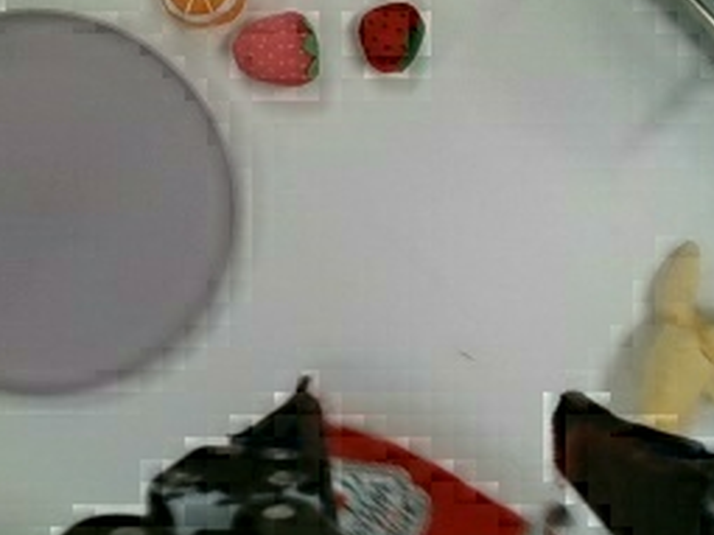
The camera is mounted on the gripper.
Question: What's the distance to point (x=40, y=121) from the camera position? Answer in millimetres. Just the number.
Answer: 503

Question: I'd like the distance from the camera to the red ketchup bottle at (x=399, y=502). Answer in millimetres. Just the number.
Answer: 545

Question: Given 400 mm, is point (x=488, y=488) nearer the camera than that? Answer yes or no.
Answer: No

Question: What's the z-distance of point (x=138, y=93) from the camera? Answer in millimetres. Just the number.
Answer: 514

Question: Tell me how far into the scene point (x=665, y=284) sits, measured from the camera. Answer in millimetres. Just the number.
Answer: 568

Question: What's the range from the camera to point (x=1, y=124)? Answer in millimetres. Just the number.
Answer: 499

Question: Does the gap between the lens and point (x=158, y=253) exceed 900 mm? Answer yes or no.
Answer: No

